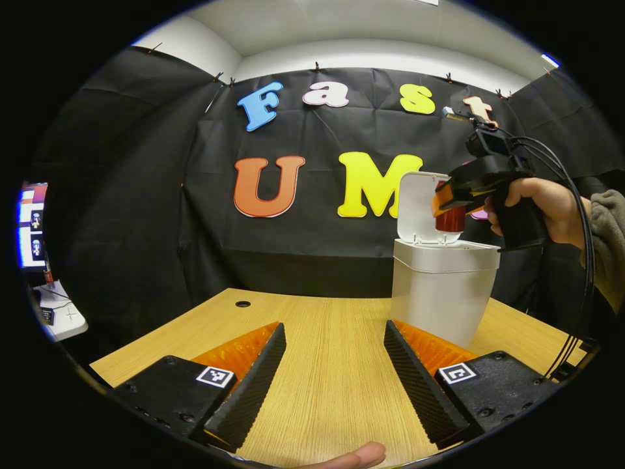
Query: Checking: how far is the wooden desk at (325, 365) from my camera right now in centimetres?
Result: 31.5 centimetres, roughly.
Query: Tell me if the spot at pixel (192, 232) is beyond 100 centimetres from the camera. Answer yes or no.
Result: No
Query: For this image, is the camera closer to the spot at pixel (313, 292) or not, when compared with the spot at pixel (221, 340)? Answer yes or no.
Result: No
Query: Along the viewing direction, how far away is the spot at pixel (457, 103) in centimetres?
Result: Roughly 67.4 centimetres.
